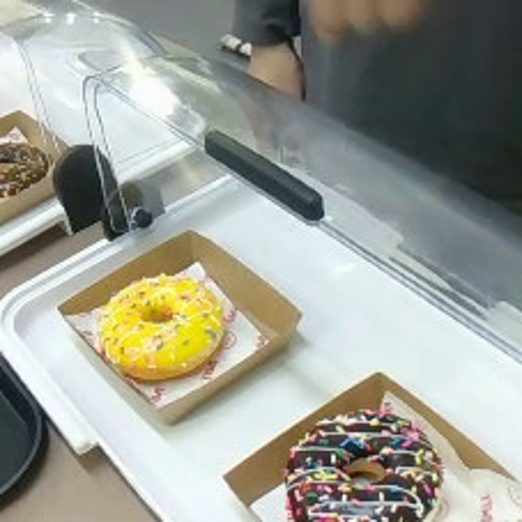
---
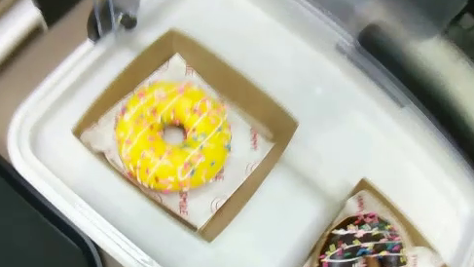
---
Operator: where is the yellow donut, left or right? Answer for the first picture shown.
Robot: Left
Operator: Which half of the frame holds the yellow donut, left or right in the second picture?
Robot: Left
